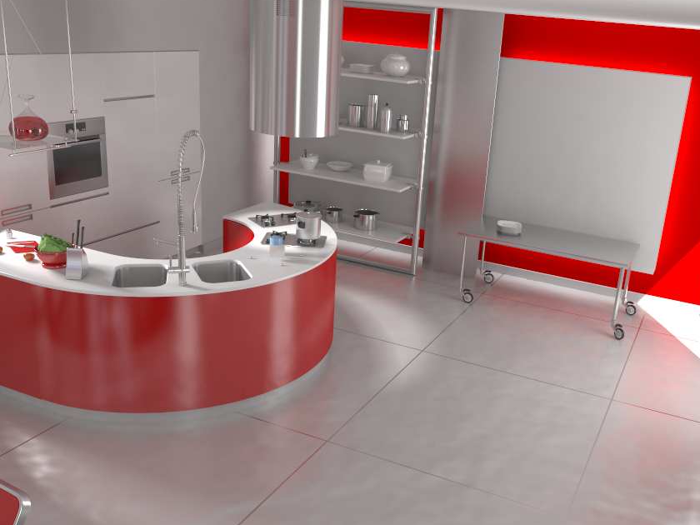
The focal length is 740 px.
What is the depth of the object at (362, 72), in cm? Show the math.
Endpoints: (348, 71), (373, 73)
Physical span ≈ 23.7 cm
Span in pixels = √((373 - 348)² + (73 - 71)²) = 25 px
Depth = focal length · physical span / span in pixels = 740 · 23.7 / 25 = 701.5 cm
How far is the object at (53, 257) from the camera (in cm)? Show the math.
Endpoints: (36, 254), (67, 254)
Physical span ≈ 18.6 cm
Span in pixels = 67 - 36 = 31 px
Depth = focal length · physical span / span in pixels = 740 · 18.6 / 31 = 444.0 cm
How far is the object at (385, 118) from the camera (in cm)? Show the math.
Endpoints: (387, 102), (385, 133)
Physical span ≈ 29.3 cm
Span in pixels = √((387 - 385)² + (133 - 102)²) = 31 px
Depth = focal length · physical span / span in pixels = 740 · 29.3 / 31 = 699.4 cm
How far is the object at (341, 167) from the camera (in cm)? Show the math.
Endpoints: (326, 164), (352, 166)
Physical span ≈ 26.5 cm
Span in pixels = √((352 - 326)² + (166 - 164)²) = 26 px
Depth = focal length · physical span / span in pixels = 740 · 26.5 / 26 = 754.2 cm
